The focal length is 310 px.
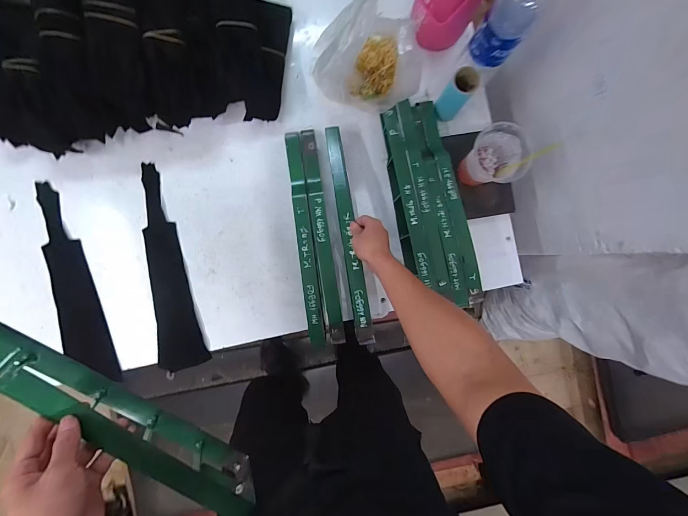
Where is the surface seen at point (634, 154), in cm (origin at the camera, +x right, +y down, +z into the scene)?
(53.0, -18.9, 56.7)

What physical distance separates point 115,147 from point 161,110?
0.578 ft

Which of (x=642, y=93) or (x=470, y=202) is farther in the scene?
(x=470, y=202)

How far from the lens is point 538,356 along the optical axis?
147.8 centimetres

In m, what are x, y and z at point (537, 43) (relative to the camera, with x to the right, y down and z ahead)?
(0.427, -0.475, 0.688)

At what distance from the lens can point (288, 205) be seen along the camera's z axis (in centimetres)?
72.7

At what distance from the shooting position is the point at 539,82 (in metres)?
0.717

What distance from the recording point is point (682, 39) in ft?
1.512

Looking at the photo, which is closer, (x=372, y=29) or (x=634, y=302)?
(x=372, y=29)

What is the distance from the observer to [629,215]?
0.606 metres

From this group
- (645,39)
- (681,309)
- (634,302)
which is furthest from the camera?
(634,302)

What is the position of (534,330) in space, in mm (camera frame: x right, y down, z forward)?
(782, 299, 1279)

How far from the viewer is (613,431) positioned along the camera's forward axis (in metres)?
1.333

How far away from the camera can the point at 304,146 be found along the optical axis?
2.300 feet

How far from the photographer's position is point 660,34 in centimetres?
48.7

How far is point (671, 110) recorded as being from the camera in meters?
0.493

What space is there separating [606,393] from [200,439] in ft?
5.192

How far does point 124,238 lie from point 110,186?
0.398 feet

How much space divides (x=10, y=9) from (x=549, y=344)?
79.45 inches

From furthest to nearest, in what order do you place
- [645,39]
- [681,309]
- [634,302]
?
[634,302] > [681,309] > [645,39]

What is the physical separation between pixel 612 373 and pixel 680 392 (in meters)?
0.276

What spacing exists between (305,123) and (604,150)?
2.047ft
